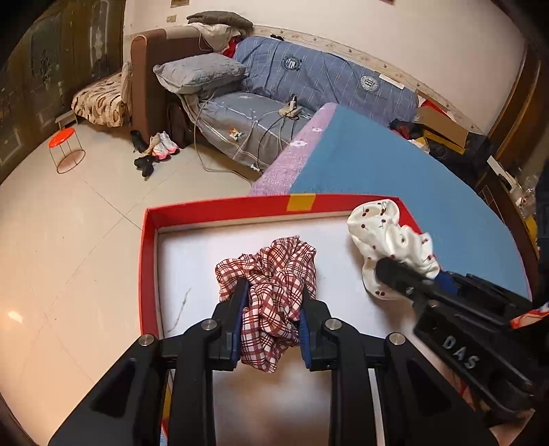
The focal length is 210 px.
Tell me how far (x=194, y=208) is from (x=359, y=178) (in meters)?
0.23

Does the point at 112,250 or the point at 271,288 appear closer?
the point at 271,288

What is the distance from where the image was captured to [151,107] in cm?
113.7

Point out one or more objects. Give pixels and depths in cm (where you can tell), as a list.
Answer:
- red-walled box (219, 207): 15.7 cm
- red stool (61, 137)
- red-and-white plaid scrunchie (274, 270): 12.6 cm
- cherry scrunchie (387, 233): 14.0 cm

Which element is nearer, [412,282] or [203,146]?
[412,282]

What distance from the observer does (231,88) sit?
129.0cm

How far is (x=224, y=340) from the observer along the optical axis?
7.2 centimetres

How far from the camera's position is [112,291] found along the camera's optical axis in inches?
30.98

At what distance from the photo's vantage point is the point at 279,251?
0.14m

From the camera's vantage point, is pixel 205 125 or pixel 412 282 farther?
pixel 205 125

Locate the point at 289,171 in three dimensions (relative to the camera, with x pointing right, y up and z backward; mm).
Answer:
(20, 72, -251)

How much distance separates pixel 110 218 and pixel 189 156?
2.366 feet

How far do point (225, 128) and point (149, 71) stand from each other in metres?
0.71

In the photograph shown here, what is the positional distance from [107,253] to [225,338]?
1.20 metres

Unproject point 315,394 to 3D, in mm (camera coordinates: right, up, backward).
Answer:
(29, -112, -110)

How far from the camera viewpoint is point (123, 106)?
1.12m

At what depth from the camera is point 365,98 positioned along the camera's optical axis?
1.15 m

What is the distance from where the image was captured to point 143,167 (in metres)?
1.22
